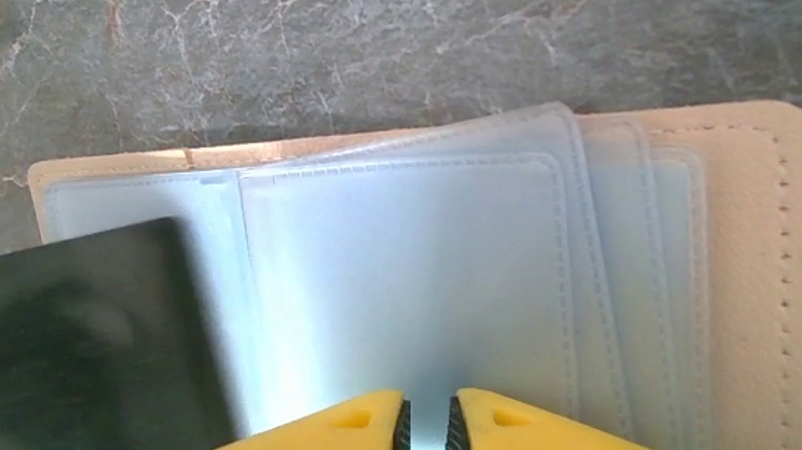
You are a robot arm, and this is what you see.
Q: Test item: indicate whether the black card at [89, 387] is located left or right of the gripper.
A: Looks like left.
Q: How far forward of the tool tip is the black card at [89, 387], along the tool axis? Roughly is fine.
A: 10 millimeters forward.
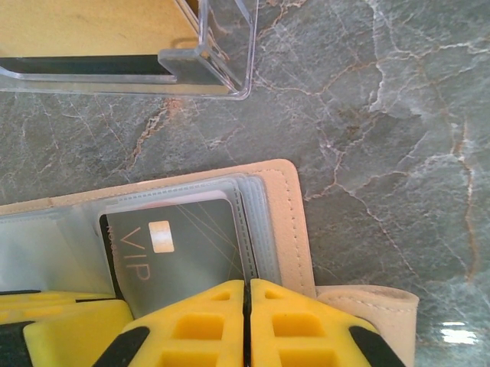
Q: Test item: indicate whether the grey VIP card at [171, 252] is located left or right of the gripper.
A: Looks like left.
Q: How far forward of the tool tip is the grey VIP card at [171, 252], along the tool axis? Roughly is fine.
A: 14 millimeters forward.
